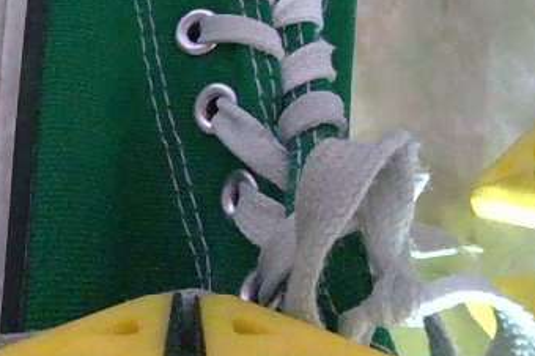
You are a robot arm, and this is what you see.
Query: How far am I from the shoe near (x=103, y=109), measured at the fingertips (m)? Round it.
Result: 0.04 m
